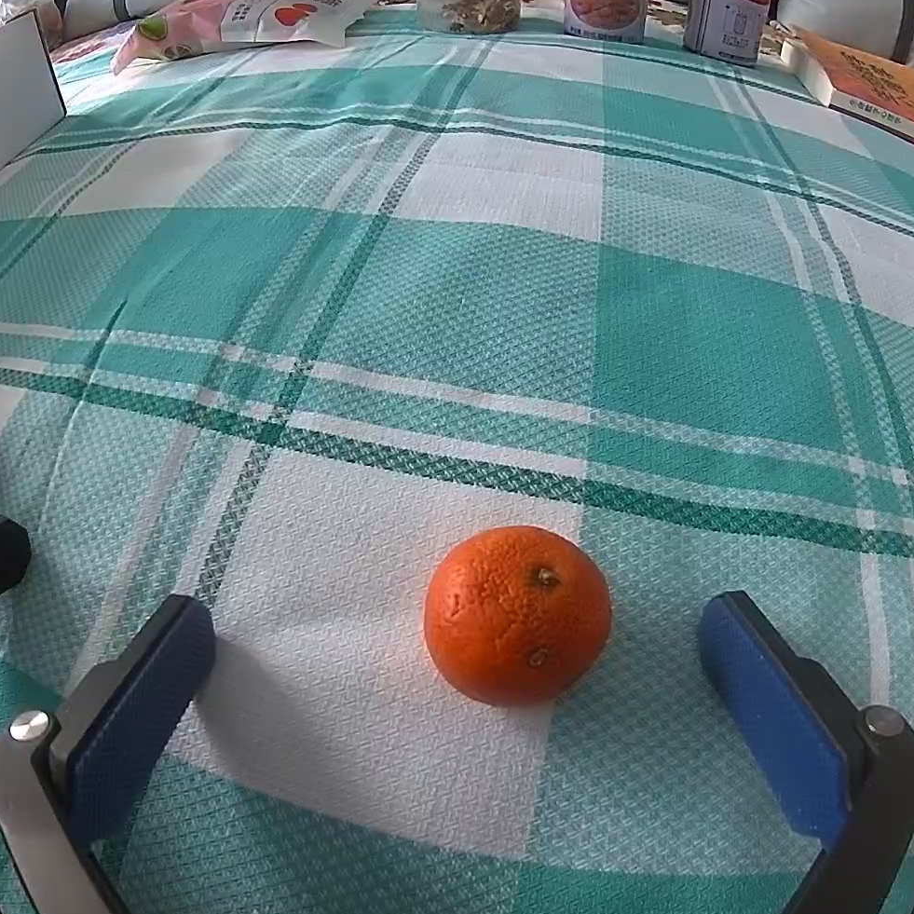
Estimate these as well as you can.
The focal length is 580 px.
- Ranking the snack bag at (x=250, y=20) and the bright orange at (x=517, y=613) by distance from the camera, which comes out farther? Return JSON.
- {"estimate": "snack bag"}
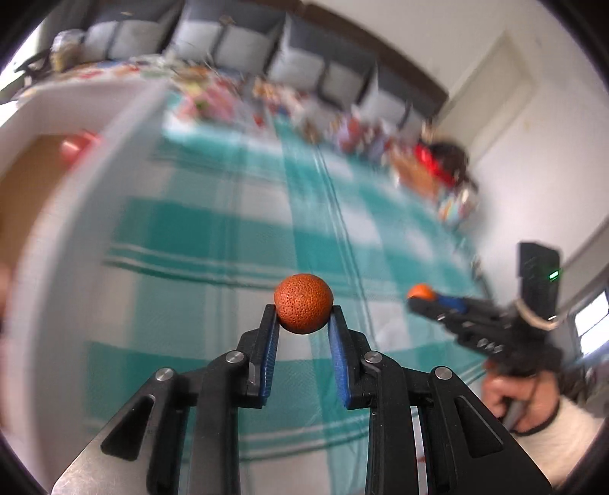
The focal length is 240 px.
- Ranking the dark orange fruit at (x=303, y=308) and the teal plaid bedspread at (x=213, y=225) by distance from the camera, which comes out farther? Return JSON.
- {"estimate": "teal plaid bedspread"}
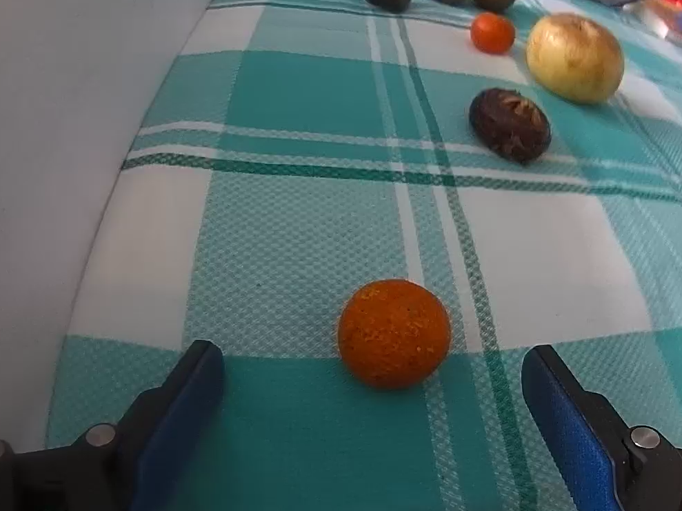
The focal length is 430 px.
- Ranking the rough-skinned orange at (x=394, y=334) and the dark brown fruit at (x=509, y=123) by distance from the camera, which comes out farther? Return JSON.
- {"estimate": "dark brown fruit"}
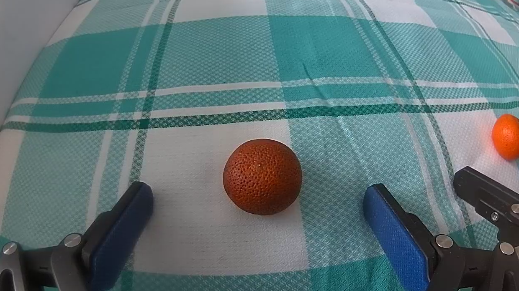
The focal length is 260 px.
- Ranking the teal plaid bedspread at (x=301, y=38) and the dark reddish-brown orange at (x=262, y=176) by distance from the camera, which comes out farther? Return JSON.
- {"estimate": "teal plaid bedspread"}
